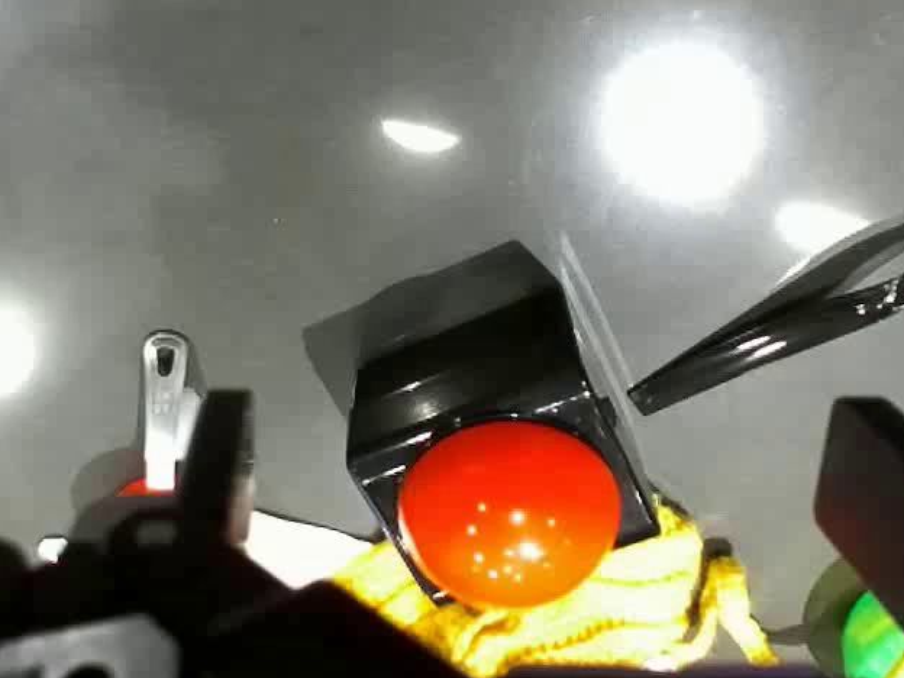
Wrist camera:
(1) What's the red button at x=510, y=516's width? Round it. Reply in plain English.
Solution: 9 cm, roughly.
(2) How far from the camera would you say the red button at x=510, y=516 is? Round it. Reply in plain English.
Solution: About 42 cm from the camera.
